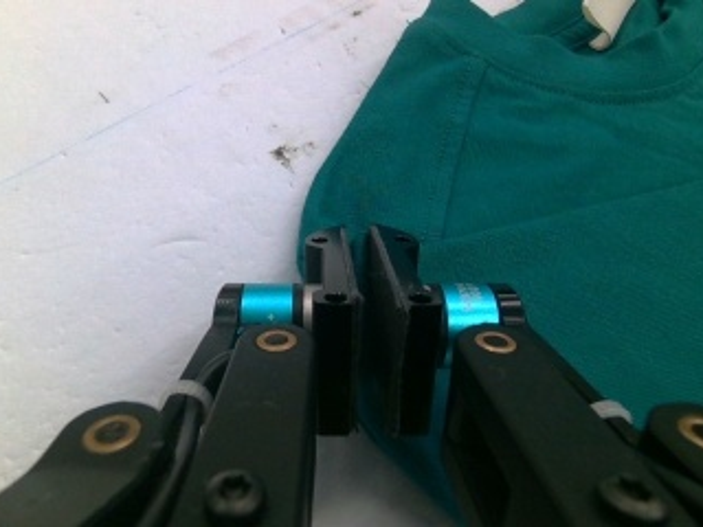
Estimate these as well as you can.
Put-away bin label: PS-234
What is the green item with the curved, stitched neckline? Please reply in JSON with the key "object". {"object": "shirt"}
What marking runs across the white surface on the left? A thin, faint blue line runs diagonally across it.
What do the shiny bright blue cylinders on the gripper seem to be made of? Coloured metal
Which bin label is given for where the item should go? The item should go to the bin labelled PS-234.
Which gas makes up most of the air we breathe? Nitrogen
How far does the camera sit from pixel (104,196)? approx. 5 inches
